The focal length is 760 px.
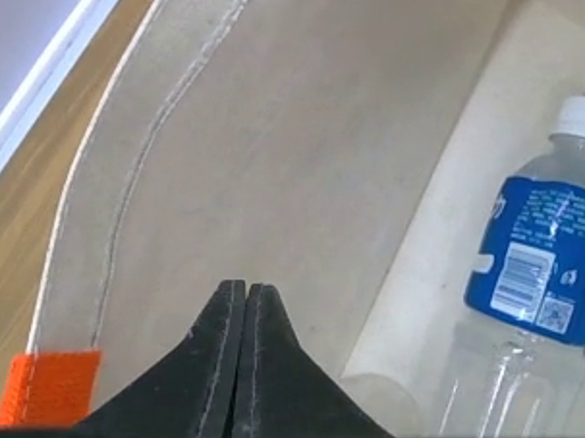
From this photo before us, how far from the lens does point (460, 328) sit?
416mm

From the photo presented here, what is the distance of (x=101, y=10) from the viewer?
1.763ft

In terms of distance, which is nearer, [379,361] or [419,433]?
[419,433]

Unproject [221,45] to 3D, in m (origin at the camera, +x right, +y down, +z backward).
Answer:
(-0.022, -0.054, -0.235)

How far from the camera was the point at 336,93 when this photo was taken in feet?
1.014

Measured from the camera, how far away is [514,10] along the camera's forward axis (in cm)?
41.7

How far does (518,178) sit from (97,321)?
0.219 meters

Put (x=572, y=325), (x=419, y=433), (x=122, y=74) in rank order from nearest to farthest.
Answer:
(x=122, y=74), (x=572, y=325), (x=419, y=433)

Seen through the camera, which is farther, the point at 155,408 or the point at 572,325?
the point at 572,325

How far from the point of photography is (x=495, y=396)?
0.356 metres

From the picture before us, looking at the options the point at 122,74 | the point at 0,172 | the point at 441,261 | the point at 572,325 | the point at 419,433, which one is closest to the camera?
the point at 122,74

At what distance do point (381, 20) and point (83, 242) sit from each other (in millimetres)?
153

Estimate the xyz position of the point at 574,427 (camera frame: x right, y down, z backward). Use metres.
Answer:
(0.136, 0.101, -0.368)

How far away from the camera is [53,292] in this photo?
0.728 feet

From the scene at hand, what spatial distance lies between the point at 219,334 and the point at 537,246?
0.268m

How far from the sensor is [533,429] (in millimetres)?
355

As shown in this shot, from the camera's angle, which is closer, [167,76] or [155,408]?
[155,408]

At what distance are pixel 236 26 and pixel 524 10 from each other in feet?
0.779

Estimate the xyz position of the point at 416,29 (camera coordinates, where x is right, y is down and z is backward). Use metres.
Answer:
(0.055, -0.085, -0.337)

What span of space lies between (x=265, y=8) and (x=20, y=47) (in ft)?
1.158

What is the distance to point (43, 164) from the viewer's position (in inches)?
21.25

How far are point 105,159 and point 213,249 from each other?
2.89 inches

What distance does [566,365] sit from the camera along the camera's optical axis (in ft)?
1.155
